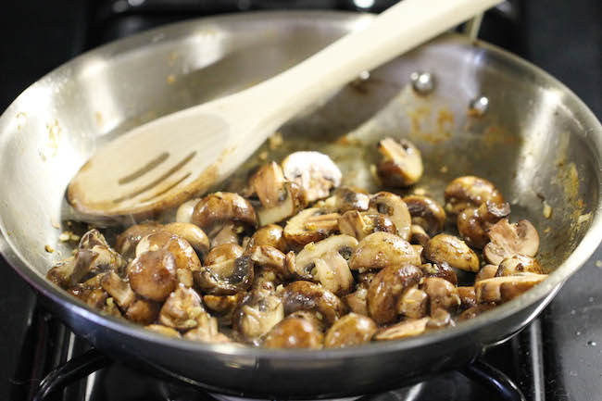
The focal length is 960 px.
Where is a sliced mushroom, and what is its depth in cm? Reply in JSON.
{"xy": [382, 253], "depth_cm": 45.6}
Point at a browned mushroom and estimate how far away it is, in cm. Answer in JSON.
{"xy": [506, 287], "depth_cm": 43.1}
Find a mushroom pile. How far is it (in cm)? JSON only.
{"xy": [310, 260], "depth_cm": 47.5}
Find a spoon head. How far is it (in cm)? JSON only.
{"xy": [154, 167], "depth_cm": 54.0}
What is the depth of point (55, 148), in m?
0.533
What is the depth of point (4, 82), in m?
0.652
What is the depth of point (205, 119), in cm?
54.2
